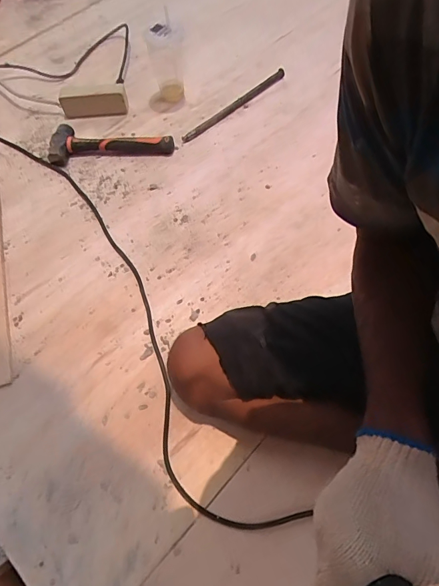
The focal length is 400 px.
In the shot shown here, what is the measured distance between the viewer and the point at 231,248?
0.790 metres

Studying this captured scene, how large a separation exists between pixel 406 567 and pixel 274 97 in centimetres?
99.7

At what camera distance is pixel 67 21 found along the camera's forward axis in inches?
43.94

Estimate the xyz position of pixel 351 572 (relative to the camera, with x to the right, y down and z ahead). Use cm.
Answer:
(9.5, 20.1, 28.7)

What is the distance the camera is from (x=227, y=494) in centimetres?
58.0

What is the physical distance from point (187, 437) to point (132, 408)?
10.1cm

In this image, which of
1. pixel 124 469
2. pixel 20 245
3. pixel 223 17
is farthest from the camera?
pixel 223 17

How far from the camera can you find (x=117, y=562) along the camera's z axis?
0.551 meters

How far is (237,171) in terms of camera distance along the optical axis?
88.5 cm

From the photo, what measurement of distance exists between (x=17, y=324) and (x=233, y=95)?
75.2cm

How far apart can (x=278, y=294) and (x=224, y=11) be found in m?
0.826

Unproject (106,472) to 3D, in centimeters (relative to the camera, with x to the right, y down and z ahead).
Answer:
(-17.2, 27.3, 60.7)

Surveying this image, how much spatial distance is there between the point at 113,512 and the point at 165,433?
0.422ft

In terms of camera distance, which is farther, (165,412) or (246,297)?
(246,297)

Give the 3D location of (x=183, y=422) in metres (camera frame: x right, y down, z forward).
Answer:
(-0.057, 0.206, 0.635)

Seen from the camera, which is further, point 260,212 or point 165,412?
point 260,212

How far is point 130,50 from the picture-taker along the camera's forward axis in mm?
1083

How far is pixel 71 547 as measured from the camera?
1.834ft

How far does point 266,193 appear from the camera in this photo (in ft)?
2.779

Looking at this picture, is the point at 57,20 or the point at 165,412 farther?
the point at 57,20

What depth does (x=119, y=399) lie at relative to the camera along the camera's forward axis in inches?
25.77

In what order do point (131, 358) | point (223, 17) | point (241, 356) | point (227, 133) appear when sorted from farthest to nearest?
point (223, 17) → point (227, 133) → point (131, 358) → point (241, 356)

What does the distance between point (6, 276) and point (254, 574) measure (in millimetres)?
642
